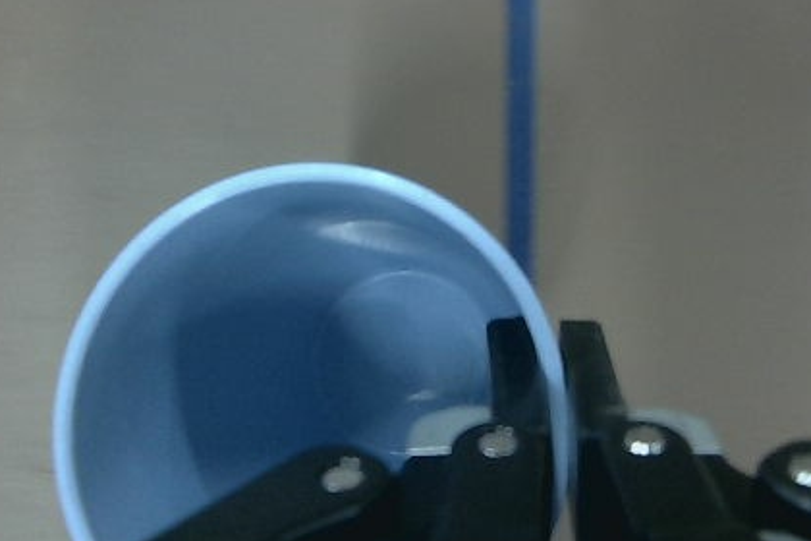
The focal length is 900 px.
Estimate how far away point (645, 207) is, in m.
0.30
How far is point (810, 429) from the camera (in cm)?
30.2
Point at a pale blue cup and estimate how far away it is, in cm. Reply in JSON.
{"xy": [306, 306], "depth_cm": 21.3}
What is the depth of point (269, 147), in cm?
28.4
